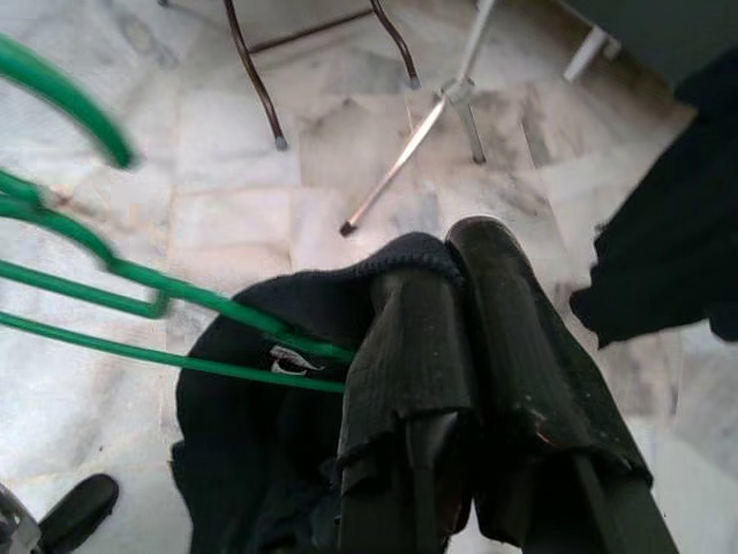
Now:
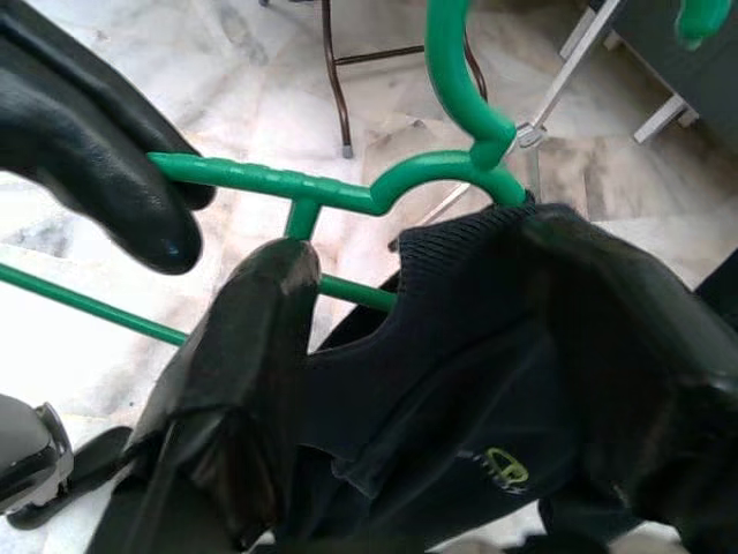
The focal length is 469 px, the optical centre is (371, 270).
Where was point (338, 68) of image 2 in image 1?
[253, 59]
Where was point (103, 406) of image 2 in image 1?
[69, 459]
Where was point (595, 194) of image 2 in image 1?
[536, 141]
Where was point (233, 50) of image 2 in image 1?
[139, 58]
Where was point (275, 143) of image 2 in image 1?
[202, 148]
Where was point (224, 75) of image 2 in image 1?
[134, 86]
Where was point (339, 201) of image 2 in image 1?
moved
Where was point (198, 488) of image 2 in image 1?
on the gripper
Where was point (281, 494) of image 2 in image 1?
on the gripper
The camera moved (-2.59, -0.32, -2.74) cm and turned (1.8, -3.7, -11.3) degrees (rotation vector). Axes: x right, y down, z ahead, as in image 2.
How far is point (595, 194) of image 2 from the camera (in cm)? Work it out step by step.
In image 1: (536, 141)
Lens distortion: small
With the camera's turn undone = (536, 141) rotated by (-1.8, 3.7, 11.3) degrees = (591, 192)
Disparity in x = 591 − 595 = -4 px, too small to triangulate
Estimated depth ≈ 127.3 cm
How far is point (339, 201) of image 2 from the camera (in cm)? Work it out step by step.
In image 1: it moved, so can't triangulate
Estimated depth ≈ 11.5 cm
